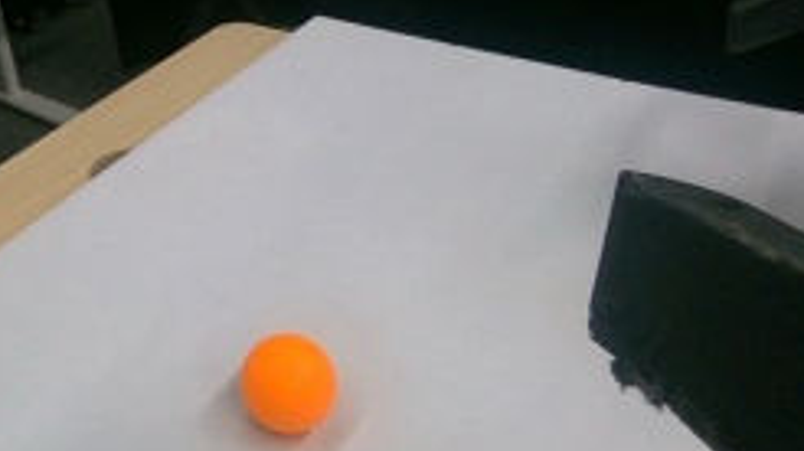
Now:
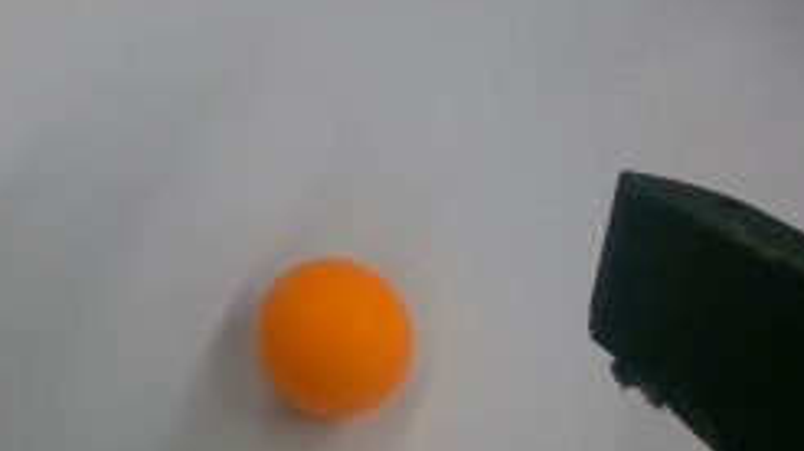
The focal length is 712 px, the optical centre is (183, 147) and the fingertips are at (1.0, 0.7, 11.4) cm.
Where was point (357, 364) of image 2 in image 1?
[296, 390]
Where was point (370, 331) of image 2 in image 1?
[306, 373]
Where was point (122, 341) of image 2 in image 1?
[151, 391]
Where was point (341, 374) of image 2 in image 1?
[284, 395]
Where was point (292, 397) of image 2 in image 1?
[253, 411]
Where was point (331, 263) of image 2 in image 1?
[289, 336]
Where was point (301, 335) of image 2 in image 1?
[262, 371]
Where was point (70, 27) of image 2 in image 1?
[156, 212]
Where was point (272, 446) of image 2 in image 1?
out of view
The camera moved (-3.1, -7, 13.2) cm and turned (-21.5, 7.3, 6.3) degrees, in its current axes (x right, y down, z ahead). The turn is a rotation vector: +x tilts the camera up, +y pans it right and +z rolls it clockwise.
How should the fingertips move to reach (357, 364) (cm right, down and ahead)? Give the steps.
Match in image 1: (296, 390)
Lens distortion: small
With the camera's turn undone = (296, 390) rotated by (21.5, -7.3, -6.3) degrees = (210, 105)
Disparity in y = 105 − 364 = -259 px
Pixels from centre = 105 − 147 = -42 px
Depth = (focal length × move down − pixels from centre × move ahead) / disparity = (712 × (-7) − (-42) × 13.2) / (-259) = (-4984 − (-554.4)) / (-259) = -4429.6 / (-259) = 17.1 cm
Right of the camera = (x − centre x) × depth / focal length = (357 − 183) × 17.1 / 712 = 4.2 cm
Down from the camera = (y − centre y) × depth / focal length = (364 − 147) × 17.1 / 712 = 5.2 cm
From the fingertips = (right, down, depth) − fingertips = (4.2, 5.2, 17.1) − (1.0, 0.7, 11.4) = (3.2, 4.5, 5.7) cm
If I closed now, would that point be between the fingertips? no
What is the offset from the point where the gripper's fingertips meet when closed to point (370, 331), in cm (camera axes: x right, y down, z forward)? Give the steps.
Match in image 1: (306, 373)
Lens distortion: small
With the camera's turn undone = (306, 373) rotated by (21.5, -7.3, -6.3) degrees = (218, 89)
Disparity in y = 89 − 331 = -242 px
Pixels from centre = 89 − 147 = -58 px
Depth = (focal length × move down − pixels from centre × move ahead) / disparity = (712 × (-7) − (-58) × 13.2) / (-242) = (-4984 − (-765.6)) / (-242) = -4218.4 / (-242) = 17.4 cm
Right of the camera = (x − centre x) × depth / focal length = (370 − 183) × 17.4 / 712 = 4.6 cm
Down from the camera = (y − centre y) × depth / focal length = (331 − 147) × 17.4 / 712 = 4.5 cm
From the fingertips = (right, down, depth) − fingertips = (4.6, 4.5, 17.4) − (1.0, 0.7, 11.4) = (3.6, 3.8, 6.0) cm
If I closed now, would that point be between the fingertips? no
